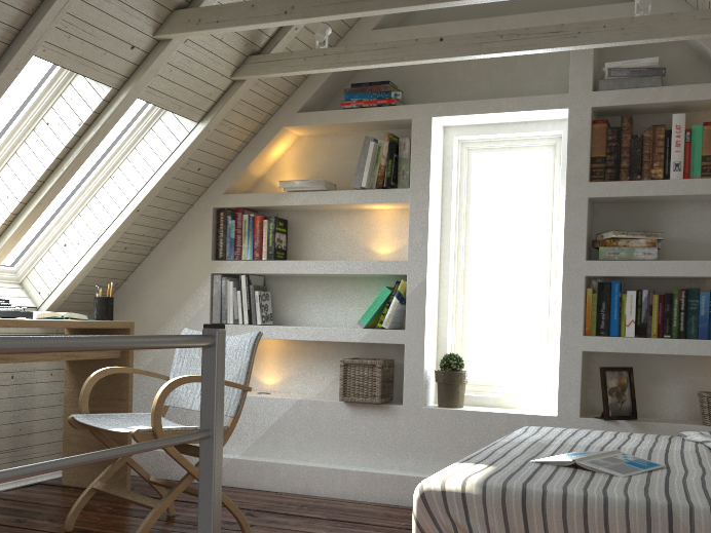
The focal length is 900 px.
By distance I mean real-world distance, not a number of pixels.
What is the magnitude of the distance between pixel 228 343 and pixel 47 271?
1319mm

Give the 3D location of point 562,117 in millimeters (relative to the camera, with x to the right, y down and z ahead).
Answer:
(920, -658, 4165)

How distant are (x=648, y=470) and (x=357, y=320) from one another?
2.25m

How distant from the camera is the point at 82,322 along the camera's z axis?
12.5 ft

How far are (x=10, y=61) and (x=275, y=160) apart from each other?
1879 millimetres

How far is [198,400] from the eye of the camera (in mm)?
3488

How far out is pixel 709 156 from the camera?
3.81 m

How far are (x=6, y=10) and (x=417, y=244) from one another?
2043 millimetres

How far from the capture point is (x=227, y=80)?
13.1 ft

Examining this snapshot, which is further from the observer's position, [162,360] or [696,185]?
[162,360]

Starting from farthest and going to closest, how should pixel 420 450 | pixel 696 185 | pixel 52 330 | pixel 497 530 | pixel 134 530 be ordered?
pixel 52 330
pixel 420 450
pixel 696 185
pixel 134 530
pixel 497 530

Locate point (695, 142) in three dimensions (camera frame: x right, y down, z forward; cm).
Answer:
(139, -50, 385)

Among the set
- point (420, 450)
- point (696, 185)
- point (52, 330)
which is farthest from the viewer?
point (52, 330)

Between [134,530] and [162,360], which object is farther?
[162,360]

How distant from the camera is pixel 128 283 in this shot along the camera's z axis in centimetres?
473

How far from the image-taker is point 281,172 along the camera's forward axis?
15.4 ft

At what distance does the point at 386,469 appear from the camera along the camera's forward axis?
416cm

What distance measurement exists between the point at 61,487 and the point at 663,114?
323cm

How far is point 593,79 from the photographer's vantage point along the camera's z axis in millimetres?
3984

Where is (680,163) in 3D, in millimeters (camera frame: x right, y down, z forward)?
(1336, -417, 3852)

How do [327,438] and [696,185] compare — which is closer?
[696,185]

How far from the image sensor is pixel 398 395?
4384 mm

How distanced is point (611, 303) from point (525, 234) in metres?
0.63
